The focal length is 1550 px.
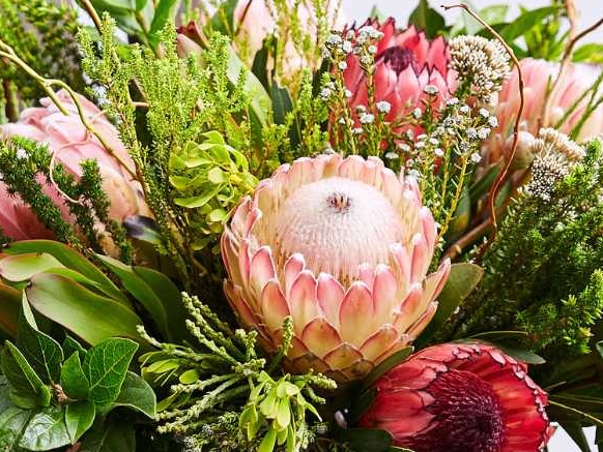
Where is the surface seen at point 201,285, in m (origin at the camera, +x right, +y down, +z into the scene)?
(-0.04, 0.02, 0.64)

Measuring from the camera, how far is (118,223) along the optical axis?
64 cm

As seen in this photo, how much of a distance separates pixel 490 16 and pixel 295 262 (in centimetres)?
30

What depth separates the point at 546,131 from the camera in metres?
0.64

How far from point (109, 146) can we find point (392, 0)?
0.84ft

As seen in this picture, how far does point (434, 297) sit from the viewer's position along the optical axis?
0.59 metres

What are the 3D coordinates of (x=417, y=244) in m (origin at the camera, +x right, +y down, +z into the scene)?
(0.04, 0.01, 0.57)

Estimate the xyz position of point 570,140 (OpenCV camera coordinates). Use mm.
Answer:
(113, -36, 656)

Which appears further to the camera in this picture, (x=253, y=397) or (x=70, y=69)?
(x=70, y=69)

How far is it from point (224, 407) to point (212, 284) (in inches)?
2.4

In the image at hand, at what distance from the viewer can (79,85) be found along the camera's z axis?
777 mm

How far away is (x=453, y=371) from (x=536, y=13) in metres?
0.26

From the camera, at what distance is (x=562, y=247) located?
0.61m

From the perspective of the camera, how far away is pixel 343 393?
2.02 feet

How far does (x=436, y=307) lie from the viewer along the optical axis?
612mm

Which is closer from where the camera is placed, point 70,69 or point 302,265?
point 302,265

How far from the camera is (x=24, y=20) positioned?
0.79 m

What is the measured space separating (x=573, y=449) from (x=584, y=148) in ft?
1.00

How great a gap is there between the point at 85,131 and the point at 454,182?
0.51 ft

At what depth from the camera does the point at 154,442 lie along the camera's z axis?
630 millimetres
